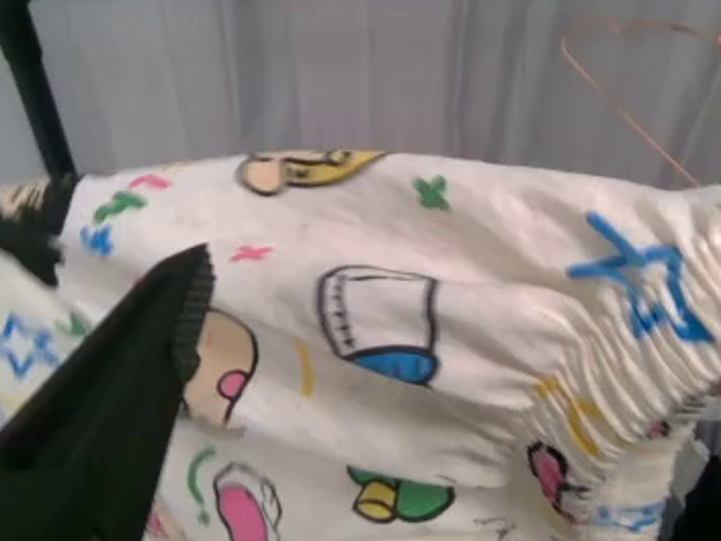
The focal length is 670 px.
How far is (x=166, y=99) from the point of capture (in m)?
1.393

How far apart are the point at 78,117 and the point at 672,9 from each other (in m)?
1.263

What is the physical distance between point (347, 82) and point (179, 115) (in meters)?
0.360

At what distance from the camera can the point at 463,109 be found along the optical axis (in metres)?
1.498

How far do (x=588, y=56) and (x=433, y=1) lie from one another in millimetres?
379

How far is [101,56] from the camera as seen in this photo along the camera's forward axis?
1.307m

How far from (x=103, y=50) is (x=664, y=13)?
3.793ft

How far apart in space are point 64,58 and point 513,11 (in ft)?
2.845

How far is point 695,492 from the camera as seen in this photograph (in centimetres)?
89.1

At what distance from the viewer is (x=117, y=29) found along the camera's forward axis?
1.273 m

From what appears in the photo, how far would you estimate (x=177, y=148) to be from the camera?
147.6 centimetres

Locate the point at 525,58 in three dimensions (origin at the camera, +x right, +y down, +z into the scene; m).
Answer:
(0.343, -0.437, 1.361)

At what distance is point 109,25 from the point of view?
1.267 m

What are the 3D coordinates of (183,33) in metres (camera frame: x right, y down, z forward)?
(-0.333, -0.449, 1.297)

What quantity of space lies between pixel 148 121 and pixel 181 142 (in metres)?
0.080

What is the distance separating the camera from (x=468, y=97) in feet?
4.838

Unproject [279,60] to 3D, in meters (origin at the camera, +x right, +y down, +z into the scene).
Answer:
(-0.161, -0.428, 1.381)

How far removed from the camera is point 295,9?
1311mm
